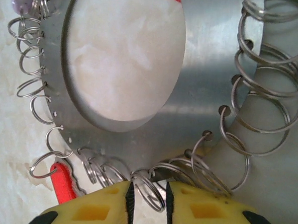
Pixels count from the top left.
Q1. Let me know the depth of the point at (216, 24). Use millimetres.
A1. 74 mm

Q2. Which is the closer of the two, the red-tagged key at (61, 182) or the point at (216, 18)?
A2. The point at (216, 18)

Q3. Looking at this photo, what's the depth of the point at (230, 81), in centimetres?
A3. 7.2 cm

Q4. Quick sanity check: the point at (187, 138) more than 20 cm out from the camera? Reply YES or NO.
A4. NO

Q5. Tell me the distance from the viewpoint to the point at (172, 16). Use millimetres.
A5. 87 mm

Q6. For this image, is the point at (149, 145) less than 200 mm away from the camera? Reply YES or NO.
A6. YES

